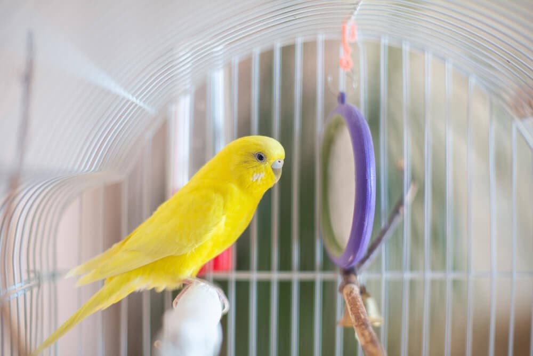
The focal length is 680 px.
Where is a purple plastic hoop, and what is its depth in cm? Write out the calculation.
Pixel: (362, 187)
Edges: (344, 94), (352, 265)
Apparent size = √((352 − 344)² + (265 − 94)²) = 171 px
Real size ≈ 10.3 cm
Distance = focal length × real size / apparent size = 680 × 10.3 / 171 = 41.0 cm
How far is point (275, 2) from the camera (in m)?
0.407
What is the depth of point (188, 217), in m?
0.430
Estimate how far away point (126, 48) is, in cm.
41.2
